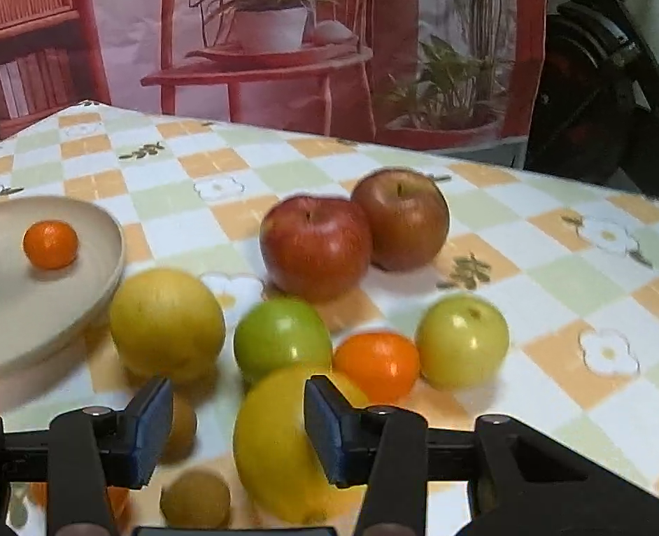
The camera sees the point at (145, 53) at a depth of 806 millimeters.
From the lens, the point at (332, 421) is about 106 millimeters away.
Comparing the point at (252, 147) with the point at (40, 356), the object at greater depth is the point at (252, 147).
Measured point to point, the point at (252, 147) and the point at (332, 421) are 421 millimeters apart.
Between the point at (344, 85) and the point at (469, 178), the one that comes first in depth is the point at (469, 178).
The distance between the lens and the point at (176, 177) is 440 millimeters.
